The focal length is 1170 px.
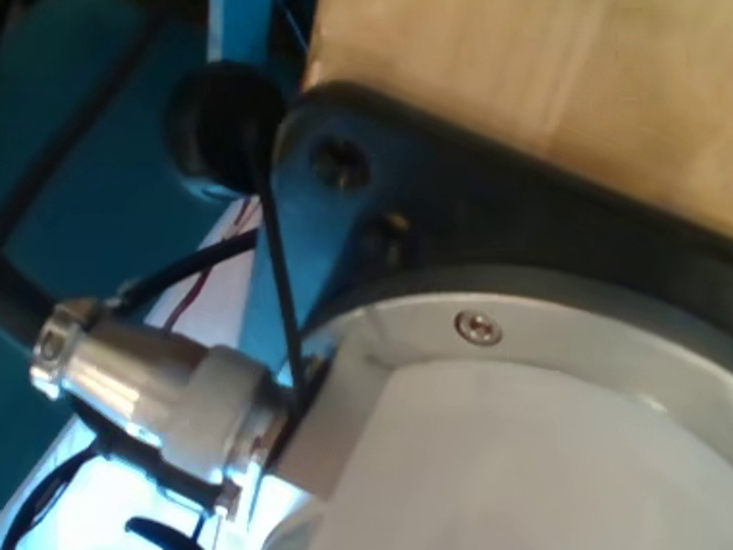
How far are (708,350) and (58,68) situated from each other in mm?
1357

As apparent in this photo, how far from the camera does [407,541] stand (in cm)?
17.9

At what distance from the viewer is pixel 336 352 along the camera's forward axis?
22.1 cm

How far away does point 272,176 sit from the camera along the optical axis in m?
0.21

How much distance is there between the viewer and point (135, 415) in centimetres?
21.8

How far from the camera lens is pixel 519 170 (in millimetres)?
192

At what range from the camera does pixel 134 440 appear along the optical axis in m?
0.24

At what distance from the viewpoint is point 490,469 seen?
18.8 centimetres

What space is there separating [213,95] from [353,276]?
0.136 feet

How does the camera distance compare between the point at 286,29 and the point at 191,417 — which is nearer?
the point at 191,417

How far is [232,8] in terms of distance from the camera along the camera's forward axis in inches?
49.36

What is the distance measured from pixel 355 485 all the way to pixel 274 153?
61 millimetres

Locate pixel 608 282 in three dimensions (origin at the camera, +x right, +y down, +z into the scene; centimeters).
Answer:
(4.0, 0.1, 19.7)

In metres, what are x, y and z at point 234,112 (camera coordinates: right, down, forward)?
(-0.024, -0.029, 0.212)

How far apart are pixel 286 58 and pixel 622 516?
123.8 cm

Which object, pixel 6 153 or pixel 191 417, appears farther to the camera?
pixel 6 153

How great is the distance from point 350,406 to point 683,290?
0.06 meters

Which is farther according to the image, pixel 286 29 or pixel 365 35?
pixel 286 29

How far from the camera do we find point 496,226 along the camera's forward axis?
20.0 centimetres

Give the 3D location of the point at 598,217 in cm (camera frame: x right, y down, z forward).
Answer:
(3.7, -0.9, 19.0)

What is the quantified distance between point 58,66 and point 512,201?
4.413 ft
